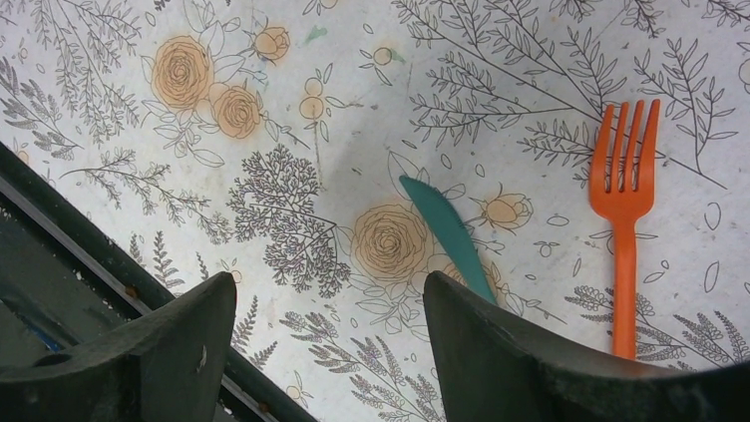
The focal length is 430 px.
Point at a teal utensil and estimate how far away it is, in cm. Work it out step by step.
Location: (437, 211)
Edges: (417, 180), (495, 299)
Span in pixels = √((495 − 417)² + (299 − 180)²) = 142 px
True span ≈ 6.5 cm
Depth = focal length × true span ÷ span in pixels = 430 × 6.5 ÷ 142 = 19.7 cm
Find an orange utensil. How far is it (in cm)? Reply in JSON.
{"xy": [621, 198], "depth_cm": 17.5}
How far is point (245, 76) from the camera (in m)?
0.22
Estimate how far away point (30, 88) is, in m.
0.27
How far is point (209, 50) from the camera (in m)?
0.23
